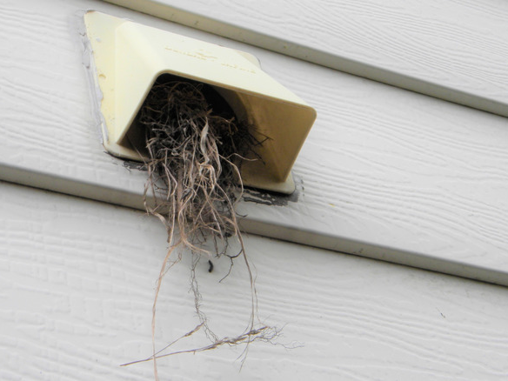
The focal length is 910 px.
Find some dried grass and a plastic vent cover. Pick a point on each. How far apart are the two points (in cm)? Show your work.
Dried grass: pixel (197, 188), depth ≈ 66.4 cm
Plastic vent cover: pixel (205, 65), depth ≈ 67.6 cm
Difference in the image plane ≈ 9.1 cm
Depth difference = 67.6 - 66.4 = 1.2 cm
Total distance = √(difference in the image plane² + depth difference²) = √(9.1² + 1.2²) = 9.2 cm
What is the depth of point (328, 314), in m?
0.720
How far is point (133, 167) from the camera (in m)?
0.700
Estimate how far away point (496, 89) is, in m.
0.908
